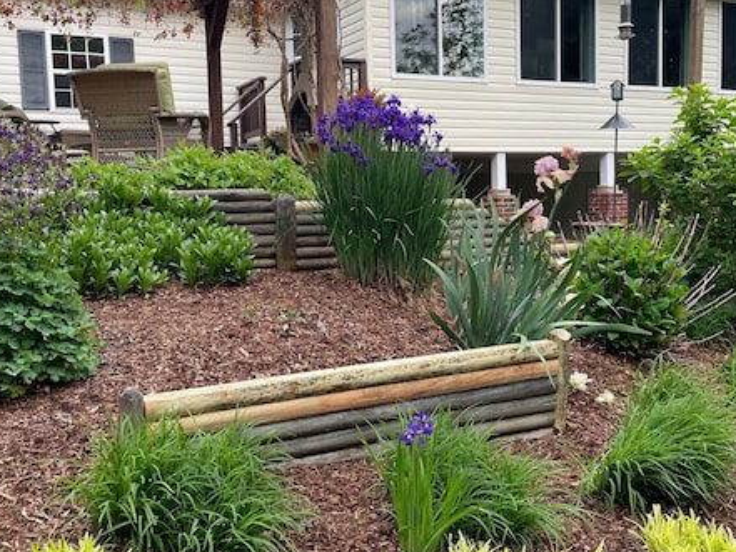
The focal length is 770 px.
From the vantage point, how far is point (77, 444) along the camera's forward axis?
2485mm

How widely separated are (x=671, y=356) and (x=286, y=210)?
225 centimetres

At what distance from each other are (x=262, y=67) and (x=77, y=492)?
980 centimetres

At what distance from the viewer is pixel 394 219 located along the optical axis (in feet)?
12.7

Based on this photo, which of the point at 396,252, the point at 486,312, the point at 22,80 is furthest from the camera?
the point at 22,80

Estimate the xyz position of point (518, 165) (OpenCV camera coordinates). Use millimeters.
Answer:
(2523, -1852, 12845)

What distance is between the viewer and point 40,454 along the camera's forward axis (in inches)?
95.7

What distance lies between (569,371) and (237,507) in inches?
74.0

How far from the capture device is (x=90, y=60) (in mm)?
10171

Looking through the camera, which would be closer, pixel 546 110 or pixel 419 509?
pixel 419 509

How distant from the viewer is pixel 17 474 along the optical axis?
233 cm

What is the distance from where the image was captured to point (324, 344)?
3398mm

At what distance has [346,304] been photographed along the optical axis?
153 inches

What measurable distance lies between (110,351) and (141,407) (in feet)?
2.74

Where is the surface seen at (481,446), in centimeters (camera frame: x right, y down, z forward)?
(37, 55, 248)

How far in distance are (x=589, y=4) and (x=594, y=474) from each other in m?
9.82

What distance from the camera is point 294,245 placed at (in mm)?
4561

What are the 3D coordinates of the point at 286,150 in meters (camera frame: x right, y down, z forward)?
(-0.80, -1.22, 7.47)

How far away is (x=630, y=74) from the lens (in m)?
11.5

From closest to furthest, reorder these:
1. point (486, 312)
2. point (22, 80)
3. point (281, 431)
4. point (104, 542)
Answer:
1. point (104, 542)
2. point (281, 431)
3. point (486, 312)
4. point (22, 80)

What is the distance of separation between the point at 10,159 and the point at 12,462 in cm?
116

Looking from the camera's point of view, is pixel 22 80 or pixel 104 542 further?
pixel 22 80
